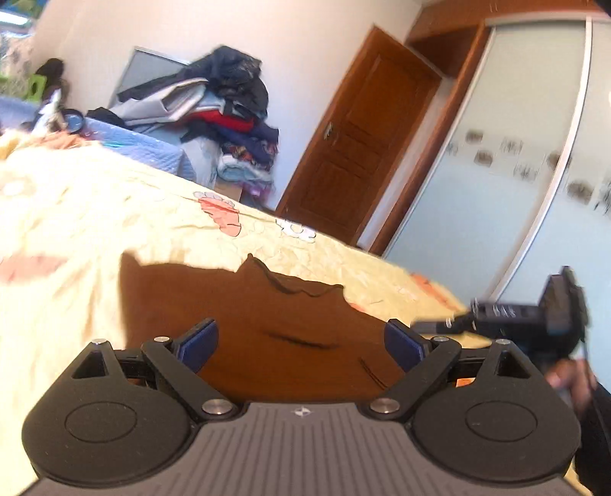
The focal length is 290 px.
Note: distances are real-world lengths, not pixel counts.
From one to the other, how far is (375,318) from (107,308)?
37.4 cm

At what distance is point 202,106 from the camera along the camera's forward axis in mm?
1568

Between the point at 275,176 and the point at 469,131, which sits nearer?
the point at 469,131

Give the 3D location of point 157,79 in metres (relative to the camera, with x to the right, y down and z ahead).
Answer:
(-1.052, -1.275, 1.599)

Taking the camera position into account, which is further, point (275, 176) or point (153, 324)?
point (275, 176)

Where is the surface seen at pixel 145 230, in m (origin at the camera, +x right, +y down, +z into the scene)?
(-0.210, -0.032, 0.342)

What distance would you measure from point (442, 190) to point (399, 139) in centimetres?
142.5

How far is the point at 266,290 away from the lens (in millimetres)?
363

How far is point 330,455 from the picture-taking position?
4.5 cm

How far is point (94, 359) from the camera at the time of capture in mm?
74

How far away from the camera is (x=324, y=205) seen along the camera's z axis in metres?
2.636

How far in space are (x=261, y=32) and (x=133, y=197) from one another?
2.226 meters

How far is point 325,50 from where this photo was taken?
198.9cm

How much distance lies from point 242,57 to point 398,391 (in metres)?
2.275

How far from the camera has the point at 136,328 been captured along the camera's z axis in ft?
0.675

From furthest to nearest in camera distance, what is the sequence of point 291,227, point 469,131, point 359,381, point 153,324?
point 469,131, point 291,227, point 359,381, point 153,324

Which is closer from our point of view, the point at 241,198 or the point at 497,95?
the point at 497,95

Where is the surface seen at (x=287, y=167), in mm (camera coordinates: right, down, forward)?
(-127, -750, 2406)

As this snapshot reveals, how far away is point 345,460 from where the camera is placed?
4.3 centimetres

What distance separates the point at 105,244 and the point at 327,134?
7.727 feet

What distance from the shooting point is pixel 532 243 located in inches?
30.35

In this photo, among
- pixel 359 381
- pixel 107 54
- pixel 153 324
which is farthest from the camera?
pixel 107 54

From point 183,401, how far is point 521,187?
1.261 m
